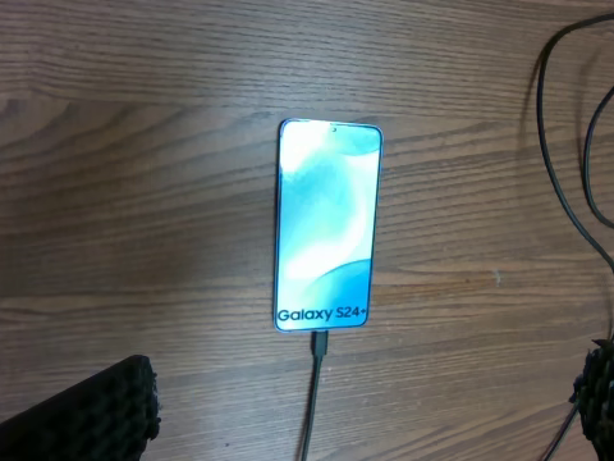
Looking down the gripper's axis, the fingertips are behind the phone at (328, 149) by 22.2 cm.
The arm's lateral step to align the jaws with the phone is 2.0 cm to the left.
